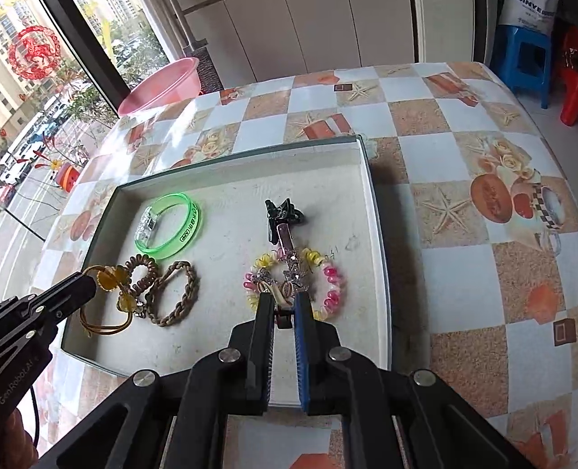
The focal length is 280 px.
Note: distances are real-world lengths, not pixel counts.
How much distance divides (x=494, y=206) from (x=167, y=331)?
0.302 metres

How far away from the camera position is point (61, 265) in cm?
29.1

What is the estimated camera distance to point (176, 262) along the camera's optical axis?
0.231 m

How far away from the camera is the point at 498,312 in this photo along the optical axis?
152 mm

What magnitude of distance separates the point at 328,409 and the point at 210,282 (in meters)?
0.177

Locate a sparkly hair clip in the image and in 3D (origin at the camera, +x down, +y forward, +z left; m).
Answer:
[291,259], at (0.019, 0.204, -0.002)

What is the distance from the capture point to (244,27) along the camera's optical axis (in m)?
1.074

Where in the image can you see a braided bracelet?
(176, 294)

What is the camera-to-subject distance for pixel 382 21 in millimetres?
961

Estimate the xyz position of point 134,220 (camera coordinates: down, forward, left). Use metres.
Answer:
(-0.017, 0.301, 0.187)

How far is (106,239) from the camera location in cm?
27.3

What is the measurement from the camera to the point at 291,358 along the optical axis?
0.582 feet

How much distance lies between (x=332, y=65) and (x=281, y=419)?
149.6 cm

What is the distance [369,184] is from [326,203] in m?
0.048

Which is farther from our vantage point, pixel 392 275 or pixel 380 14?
pixel 380 14

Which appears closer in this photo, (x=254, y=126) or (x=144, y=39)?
(x=254, y=126)

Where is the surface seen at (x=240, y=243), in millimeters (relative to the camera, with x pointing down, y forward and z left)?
(8, 238, 42)

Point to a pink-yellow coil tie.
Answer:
(325,285)

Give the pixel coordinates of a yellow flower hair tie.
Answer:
(118, 285)

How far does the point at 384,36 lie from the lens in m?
1.032

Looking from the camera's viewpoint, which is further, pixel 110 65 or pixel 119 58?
pixel 119 58
